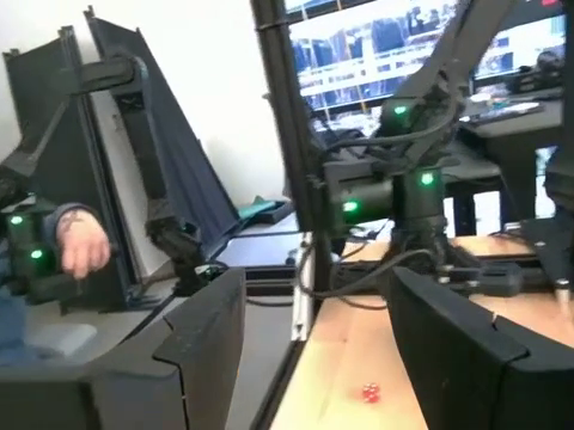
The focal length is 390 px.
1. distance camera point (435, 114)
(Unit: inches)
I'd say 14.9 in.
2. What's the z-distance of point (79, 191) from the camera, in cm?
About 238.9 cm from the camera.
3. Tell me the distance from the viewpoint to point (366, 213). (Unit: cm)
About 40.2 cm from the camera.
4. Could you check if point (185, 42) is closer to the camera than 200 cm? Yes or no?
No.
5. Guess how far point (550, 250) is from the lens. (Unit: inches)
Approximately 21.3 in.
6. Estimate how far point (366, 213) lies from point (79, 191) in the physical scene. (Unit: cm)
About 242.0 cm, straight-line.
